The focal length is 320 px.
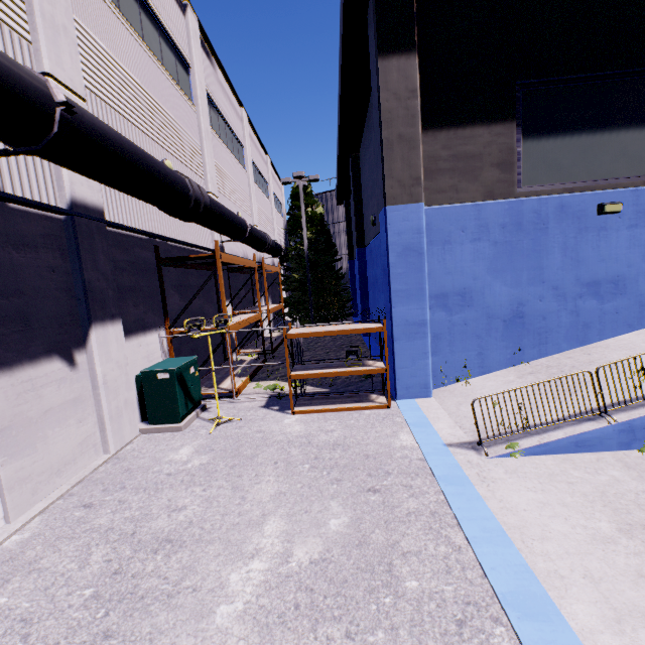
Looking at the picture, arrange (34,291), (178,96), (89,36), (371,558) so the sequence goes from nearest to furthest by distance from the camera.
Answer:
(371,558), (34,291), (89,36), (178,96)

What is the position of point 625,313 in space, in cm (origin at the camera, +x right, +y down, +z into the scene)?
(812, -23, 865)

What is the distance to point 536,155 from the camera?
8359 millimetres

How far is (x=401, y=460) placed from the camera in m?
5.88

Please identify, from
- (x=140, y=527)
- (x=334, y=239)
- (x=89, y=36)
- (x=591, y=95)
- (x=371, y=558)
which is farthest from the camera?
(x=334, y=239)

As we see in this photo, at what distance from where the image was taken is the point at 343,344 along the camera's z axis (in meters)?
17.2

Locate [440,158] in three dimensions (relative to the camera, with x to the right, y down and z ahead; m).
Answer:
(3.06, -4.23, 8.33)

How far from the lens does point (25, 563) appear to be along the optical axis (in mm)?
4215

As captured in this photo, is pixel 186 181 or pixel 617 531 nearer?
pixel 617 531

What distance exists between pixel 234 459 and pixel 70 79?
27.4ft

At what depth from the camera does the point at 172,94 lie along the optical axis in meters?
11.5

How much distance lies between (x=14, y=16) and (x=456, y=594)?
428 inches

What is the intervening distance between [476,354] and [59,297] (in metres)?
9.75

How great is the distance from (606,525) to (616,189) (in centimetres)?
834

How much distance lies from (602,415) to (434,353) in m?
3.85

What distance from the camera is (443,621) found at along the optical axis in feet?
10.2

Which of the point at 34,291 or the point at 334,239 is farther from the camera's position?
the point at 334,239

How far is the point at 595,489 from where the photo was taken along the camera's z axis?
4.65 m

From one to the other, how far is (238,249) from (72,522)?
1504 cm

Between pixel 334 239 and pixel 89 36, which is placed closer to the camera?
pixel 89 36

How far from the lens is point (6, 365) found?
5051 mm

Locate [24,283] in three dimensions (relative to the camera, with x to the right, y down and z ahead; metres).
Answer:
(-5.04, -0.66, 5.45)

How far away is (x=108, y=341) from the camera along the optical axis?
277 inches
